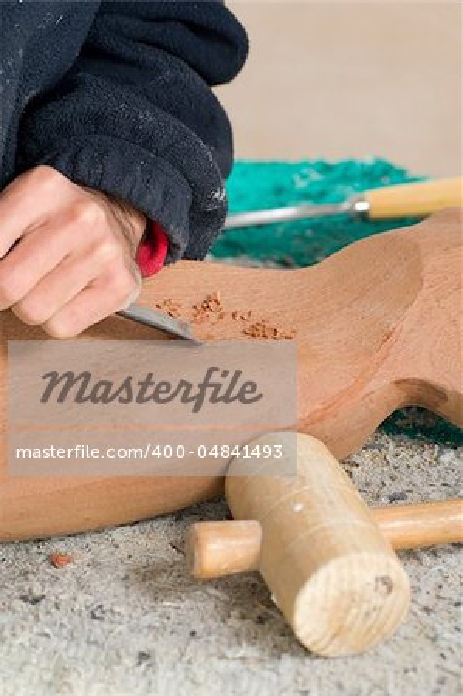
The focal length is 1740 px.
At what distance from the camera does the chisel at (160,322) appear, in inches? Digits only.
48.9
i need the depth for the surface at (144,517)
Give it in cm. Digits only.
121.2
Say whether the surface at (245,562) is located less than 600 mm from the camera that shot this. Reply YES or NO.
NO.
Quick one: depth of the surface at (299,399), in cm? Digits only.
122.4
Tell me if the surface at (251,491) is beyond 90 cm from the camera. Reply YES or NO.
YES.
